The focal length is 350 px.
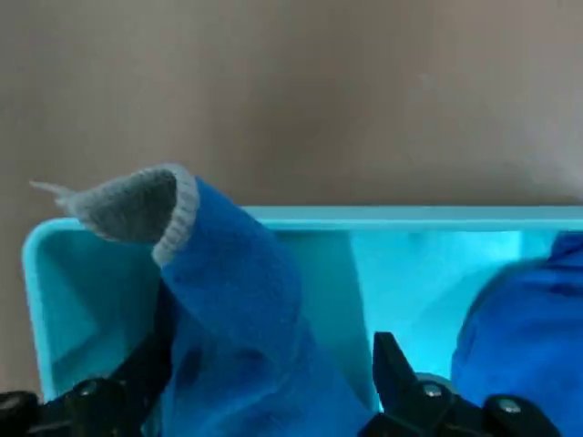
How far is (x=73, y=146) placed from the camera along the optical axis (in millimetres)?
207

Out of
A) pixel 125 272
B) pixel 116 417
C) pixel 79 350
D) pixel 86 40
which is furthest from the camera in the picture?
pixel 86 40

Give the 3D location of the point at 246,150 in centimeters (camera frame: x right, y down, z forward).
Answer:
(-2.8, -4.3, 20.9)

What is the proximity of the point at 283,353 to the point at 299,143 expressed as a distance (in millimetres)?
127

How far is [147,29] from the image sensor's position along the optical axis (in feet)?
0.646

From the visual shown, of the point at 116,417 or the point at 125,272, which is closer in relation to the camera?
the point at 116,417

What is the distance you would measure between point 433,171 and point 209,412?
17.5cm

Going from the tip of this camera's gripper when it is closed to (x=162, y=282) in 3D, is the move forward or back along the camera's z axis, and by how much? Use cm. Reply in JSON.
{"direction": "forward", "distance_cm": 2.8}

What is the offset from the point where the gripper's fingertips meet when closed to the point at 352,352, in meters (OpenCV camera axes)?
(0.047, 0.034, 0.074)

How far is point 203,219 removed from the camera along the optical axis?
90mm

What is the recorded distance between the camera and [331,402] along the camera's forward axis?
150 mm

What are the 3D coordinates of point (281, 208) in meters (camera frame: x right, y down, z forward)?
(-0.007, -0.009, 0.199)

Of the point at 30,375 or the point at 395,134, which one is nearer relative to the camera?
the point at 395,134

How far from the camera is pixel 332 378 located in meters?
0.153

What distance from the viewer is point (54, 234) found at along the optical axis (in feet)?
0.389

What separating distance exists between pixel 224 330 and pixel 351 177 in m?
0.133

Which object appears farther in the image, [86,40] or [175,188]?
[86,40]

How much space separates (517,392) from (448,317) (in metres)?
0.058

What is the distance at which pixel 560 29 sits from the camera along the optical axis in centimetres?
20.1

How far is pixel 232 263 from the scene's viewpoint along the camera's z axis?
0.323 ft

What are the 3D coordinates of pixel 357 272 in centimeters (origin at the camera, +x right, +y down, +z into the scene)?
(4.0, 3.1, 22.1)

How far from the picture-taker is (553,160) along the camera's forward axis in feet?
0.701

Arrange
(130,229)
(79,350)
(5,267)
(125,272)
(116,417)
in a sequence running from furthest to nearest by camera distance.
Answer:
1. (5,267)
2. (125,272)
3. (79,350)
4. (130,229)
5. (116,417)

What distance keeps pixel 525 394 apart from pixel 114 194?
202 mm

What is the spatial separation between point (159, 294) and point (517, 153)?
0.221m

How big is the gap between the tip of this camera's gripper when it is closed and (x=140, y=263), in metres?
0.075

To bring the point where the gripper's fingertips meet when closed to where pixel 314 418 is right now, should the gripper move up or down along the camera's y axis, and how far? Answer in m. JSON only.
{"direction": "down", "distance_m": 0.029}
